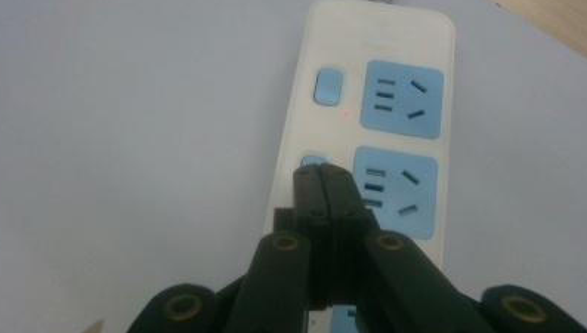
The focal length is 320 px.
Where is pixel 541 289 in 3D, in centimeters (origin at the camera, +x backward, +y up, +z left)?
(-15.2, -5.8, -11.8)

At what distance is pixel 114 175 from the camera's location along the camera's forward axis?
0.164m

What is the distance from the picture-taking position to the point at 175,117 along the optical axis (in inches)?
6.82

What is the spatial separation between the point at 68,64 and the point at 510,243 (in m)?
0.256

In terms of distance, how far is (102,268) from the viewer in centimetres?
15.1

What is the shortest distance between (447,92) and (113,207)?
0.169 m

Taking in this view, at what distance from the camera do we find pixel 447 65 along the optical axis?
0.150 metres

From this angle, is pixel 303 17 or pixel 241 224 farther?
pixel 303 17

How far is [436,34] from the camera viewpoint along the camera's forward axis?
0.155 metres

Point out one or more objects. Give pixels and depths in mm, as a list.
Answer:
- power strip (380, 132): 140 mm

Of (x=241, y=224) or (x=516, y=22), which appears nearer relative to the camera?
(x=241, y=224)

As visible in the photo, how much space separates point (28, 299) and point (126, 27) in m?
0.152

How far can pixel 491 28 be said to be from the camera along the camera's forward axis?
192mm

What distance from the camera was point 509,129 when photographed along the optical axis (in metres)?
0.174

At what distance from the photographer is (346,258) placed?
80mm

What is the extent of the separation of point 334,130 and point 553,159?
0.124 meters

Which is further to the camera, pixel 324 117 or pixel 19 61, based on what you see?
pixel 19 61

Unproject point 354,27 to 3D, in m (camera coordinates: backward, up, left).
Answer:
(-0.156, 0.067, -0.029)
